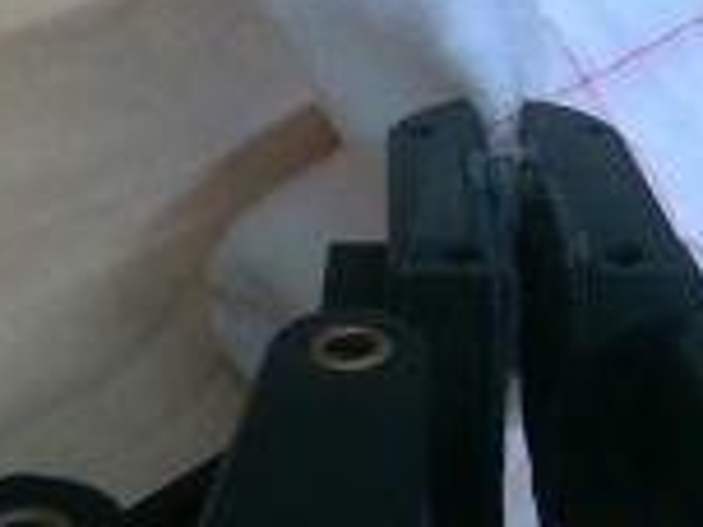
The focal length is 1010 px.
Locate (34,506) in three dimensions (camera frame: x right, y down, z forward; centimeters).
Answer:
(-1.9, 1.5, 6.5)

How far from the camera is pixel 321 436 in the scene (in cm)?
6.5

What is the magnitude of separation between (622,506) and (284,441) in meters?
0.030

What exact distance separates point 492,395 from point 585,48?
0.160 feet

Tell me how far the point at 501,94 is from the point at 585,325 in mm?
28

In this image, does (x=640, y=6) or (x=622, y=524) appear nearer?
(x=622, y=524)

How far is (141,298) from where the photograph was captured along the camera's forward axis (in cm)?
14.6

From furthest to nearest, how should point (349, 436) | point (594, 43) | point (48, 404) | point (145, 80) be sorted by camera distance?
point (145, 80), point (48, 404), point (594, 43), point (349, 436)

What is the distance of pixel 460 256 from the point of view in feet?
0.264

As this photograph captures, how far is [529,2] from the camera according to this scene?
0.099 meters

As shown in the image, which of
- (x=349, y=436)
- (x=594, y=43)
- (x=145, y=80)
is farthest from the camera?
(x=145, y=80)

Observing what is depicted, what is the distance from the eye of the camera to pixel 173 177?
6.09 inches

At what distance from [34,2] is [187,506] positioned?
11.7cm

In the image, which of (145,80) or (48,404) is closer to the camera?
(48,404)

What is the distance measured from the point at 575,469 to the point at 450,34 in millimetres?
40

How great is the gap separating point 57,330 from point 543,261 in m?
0.080

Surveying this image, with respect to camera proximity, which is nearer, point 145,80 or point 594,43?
point 594,43

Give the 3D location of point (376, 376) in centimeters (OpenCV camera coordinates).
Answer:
(0.2, 0.8, 7.0)

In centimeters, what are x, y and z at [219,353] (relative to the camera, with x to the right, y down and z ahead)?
(-1.8, 1.2, 14.4)

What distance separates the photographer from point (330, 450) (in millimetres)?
64

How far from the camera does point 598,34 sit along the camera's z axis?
11.4cm

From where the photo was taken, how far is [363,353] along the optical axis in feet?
0.244

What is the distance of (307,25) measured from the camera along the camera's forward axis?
9.6 cm
